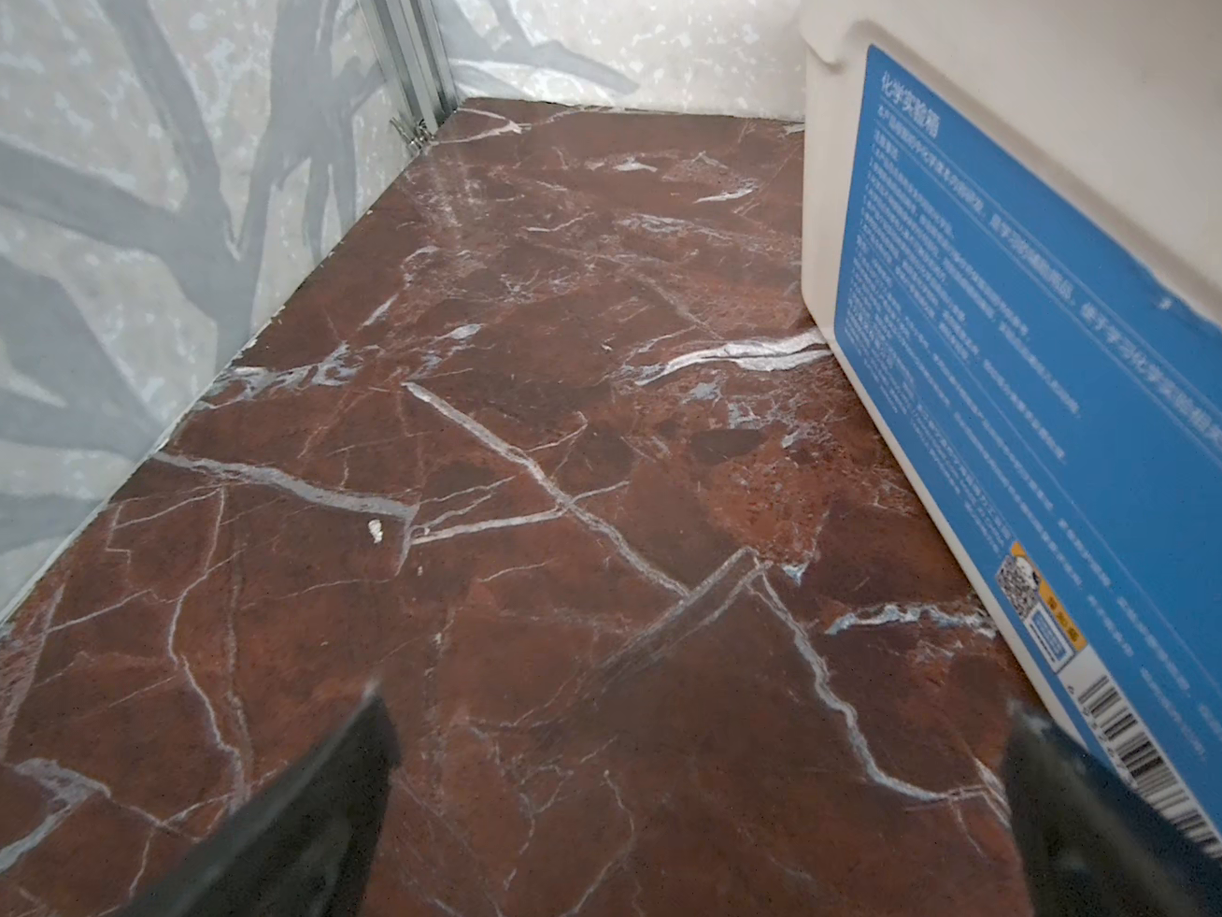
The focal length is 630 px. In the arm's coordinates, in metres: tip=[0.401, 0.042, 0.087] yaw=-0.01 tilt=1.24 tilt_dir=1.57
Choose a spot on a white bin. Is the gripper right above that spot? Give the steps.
White bin: pixel (1159, 122)
Where the gripper would land: (698, 864)
Gap right in the image ≈ 0.071 m
Gap up in the image ≈ 0.060 m
Image right, in the arm's axes = (cos(yaw), sin(yaw)) = (cos(-0.01), sin(-0.01)) = (1.000, -0.010)
Image up, in the arm's axes = (-sin(yaw), cos(yaw)) = (0.010, 1.000)
Move = gap right * image right + gap up * image up = 0.071 * (1.000, -0.010) + 0.060 * (0.010, 1.000) = (0.072, 0.059) m
New position = tip + move = (0.401, 0.042) + (0.072, 0.059) = (0.473, 0.101) m
Distance to move = sqrt(0.072^2 + 0.059^2) = 0.093 m
Lined up (within 0.02 m)? 0.093 >= 0.02, so no
